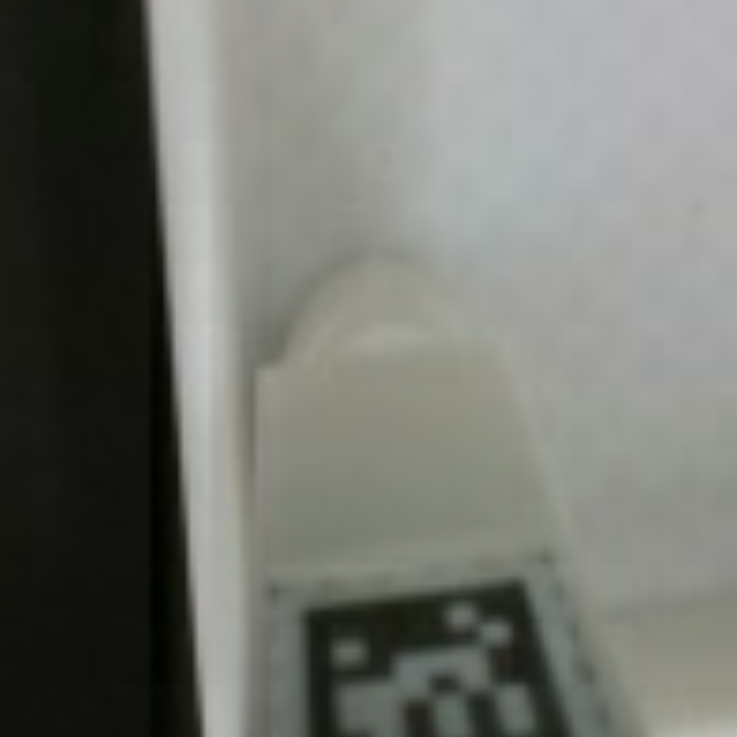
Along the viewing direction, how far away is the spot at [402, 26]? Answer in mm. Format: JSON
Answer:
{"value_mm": 165}
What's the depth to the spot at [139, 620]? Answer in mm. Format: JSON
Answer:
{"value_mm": 181}
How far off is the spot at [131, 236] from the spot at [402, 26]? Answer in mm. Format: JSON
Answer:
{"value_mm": 42}
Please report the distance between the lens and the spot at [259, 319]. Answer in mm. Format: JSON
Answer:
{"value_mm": 170}
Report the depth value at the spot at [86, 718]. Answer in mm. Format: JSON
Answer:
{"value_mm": 183}
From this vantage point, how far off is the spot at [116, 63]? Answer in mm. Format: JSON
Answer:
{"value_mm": 169}
